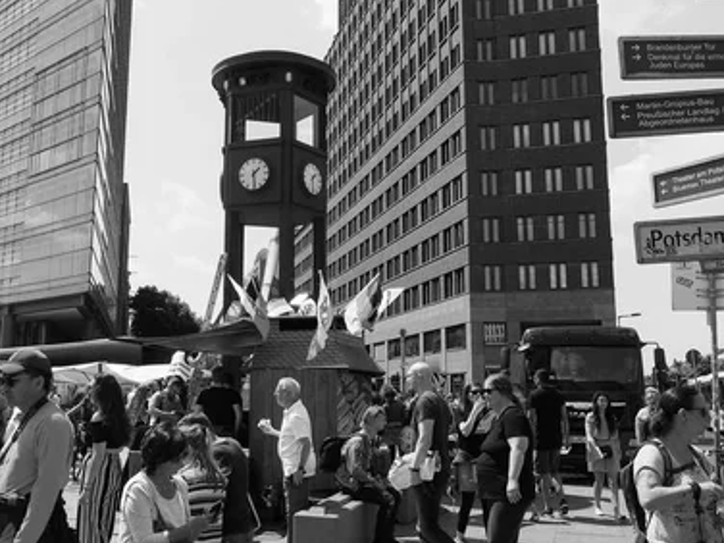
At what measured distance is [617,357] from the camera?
17816 millimetres

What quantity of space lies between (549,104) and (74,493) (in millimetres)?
51995

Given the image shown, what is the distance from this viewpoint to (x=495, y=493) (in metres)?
6.42

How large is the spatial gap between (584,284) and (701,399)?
54250 mm

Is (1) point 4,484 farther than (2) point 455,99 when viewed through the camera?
No

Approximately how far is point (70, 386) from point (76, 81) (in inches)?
1140

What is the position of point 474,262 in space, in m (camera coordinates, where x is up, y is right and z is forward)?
(0.65, 8.10, 58.22)

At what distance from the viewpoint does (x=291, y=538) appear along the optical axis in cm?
780

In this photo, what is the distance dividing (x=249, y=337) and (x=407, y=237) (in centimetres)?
6055

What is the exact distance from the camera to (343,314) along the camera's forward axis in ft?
47.0

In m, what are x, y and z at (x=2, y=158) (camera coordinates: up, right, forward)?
(7.76, -24.76, 52.72)

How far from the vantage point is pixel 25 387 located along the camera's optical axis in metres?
3.84

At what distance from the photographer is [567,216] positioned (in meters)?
57.6

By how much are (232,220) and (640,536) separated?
16792 millimetres

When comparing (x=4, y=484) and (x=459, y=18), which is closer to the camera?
(x=4, y=484)

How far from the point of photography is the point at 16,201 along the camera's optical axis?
166 ft

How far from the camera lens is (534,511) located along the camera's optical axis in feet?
38.2

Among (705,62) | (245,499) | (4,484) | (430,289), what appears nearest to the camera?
(4,484)

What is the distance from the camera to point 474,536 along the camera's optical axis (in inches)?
393

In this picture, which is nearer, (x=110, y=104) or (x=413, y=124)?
(x=110, y=104)

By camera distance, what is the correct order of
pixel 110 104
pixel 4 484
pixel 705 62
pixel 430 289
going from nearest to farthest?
pixel 4 484, pixel 705 62, pixel 110 104, pixel 430 289

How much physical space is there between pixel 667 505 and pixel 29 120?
53437 millimetres

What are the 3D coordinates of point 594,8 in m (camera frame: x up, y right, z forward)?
(19.45, 17.06, 59.61)
